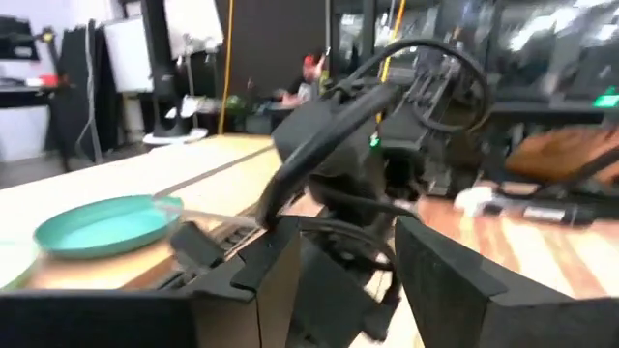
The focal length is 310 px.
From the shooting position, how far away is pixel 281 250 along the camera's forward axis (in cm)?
7.8

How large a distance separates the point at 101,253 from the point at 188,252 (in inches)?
16.94

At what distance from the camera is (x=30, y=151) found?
3483 mm

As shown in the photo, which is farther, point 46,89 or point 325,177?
point 46,89

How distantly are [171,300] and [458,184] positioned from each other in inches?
30.39

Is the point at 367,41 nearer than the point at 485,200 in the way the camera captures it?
No

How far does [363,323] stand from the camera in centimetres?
15.5

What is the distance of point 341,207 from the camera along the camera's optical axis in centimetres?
21.4

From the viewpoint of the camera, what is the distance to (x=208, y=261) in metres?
0.192

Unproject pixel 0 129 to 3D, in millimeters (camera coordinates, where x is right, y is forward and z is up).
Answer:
(-3308, 3296, 516)

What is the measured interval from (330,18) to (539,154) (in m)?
1.925

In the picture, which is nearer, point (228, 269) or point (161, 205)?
point (228, 269)

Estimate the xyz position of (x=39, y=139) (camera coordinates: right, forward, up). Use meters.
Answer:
(-3.096, 3.512, 0.431)

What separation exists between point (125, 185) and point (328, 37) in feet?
7.138

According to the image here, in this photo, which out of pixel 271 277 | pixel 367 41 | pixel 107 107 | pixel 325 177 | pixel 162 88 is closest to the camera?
pixel 271 277

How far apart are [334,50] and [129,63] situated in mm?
1931

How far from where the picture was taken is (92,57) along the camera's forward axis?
273.8cm

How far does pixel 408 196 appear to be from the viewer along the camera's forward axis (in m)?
0.278

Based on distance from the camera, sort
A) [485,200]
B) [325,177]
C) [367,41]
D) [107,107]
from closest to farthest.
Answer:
1. [325,177]
2. [485,200]
3. [367,41]
4. [107,107]

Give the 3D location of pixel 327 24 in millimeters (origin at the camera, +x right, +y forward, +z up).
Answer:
(125, 2587, 1270)

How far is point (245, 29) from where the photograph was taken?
104.66 inches

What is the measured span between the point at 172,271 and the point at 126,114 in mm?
3294

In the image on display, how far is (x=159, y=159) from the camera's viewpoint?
46.87 inches
